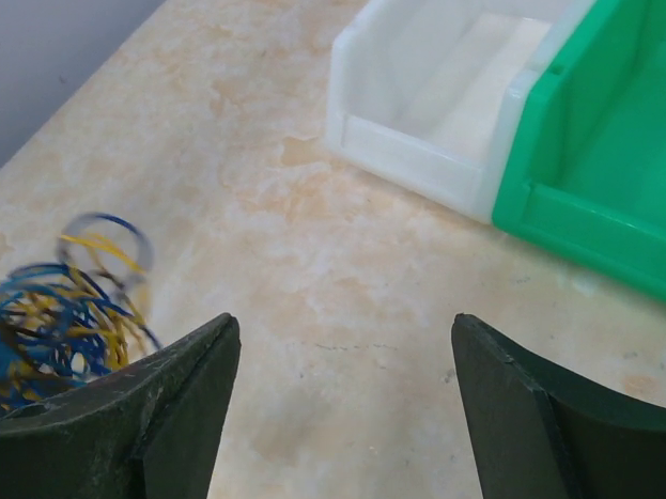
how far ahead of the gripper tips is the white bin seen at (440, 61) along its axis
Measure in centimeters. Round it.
24 centimeters.
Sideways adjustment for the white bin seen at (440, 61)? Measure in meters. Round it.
From here, 0.06 meters right.
